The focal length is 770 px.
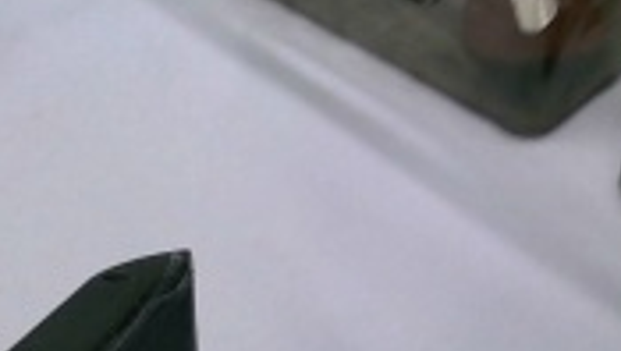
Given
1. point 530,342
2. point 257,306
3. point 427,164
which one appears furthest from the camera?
point 427,164

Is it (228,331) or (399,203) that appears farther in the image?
(399,203)

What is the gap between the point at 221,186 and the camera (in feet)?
0.733

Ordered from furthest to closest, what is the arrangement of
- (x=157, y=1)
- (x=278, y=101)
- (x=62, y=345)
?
1. (x=157, y=1)
2. (x=278, y=101)
3. (x=62, y=345)

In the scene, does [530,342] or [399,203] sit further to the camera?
[399,203]

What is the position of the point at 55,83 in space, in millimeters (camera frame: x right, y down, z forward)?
(-85, -30, 274)

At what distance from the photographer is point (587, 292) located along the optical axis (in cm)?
17.4

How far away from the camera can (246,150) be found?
0.233 metres

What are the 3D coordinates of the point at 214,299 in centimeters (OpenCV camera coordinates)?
(-2.3, 3.1, 19.4)

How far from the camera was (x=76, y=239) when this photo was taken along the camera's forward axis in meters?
0.218

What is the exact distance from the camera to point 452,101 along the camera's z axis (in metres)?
0.232

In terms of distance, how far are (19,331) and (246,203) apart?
0.065 m

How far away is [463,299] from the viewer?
7.07 inches

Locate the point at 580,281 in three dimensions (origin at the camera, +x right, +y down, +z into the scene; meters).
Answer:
(0.065, 0.025, 0.177)

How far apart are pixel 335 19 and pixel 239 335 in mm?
120

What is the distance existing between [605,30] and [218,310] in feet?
0.421

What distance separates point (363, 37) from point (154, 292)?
181 millimetres

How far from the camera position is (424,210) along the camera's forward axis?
20.3cm

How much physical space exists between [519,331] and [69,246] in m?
0.122

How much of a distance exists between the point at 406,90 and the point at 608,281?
0.092 metres

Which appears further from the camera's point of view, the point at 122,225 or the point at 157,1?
the point at 157,1

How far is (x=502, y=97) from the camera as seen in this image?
0.697 feet

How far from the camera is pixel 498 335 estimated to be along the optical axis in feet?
0.560
